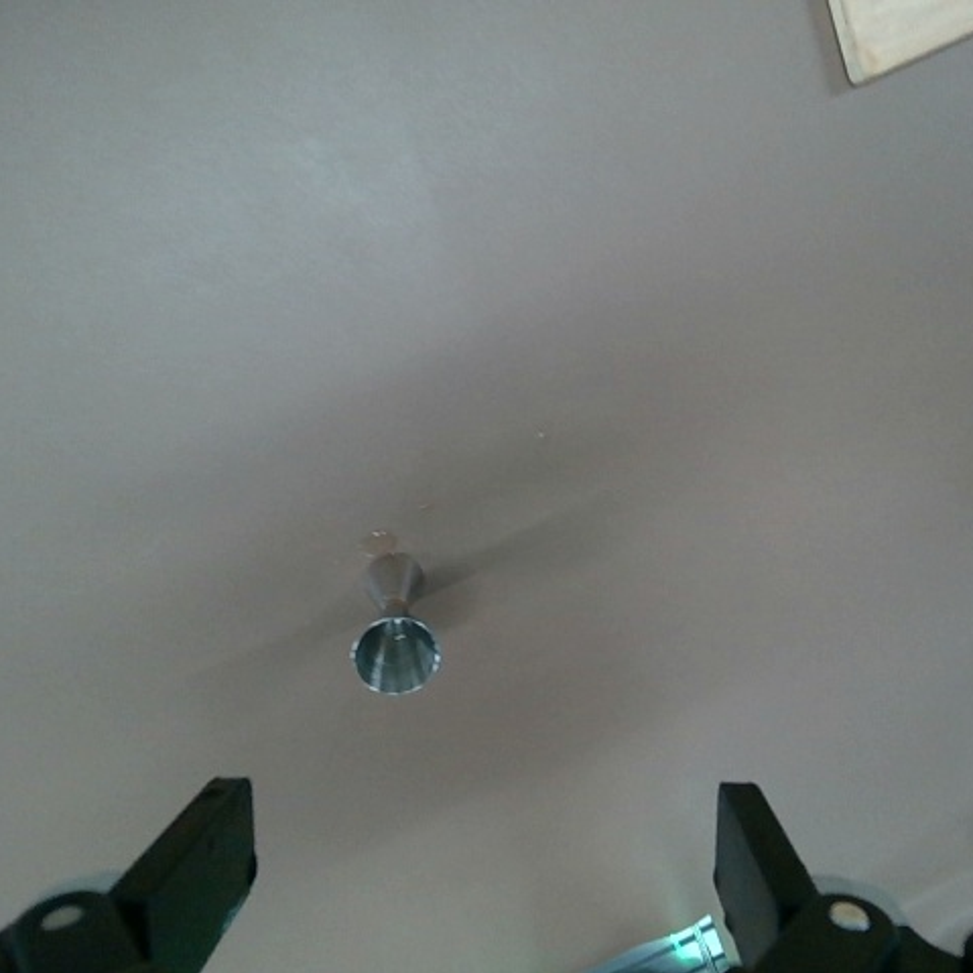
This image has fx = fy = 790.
Looking at this frame, how far are the fingertips from the metal jigger at (395, 646)? A rough figure will do.
Approx. 301 mm
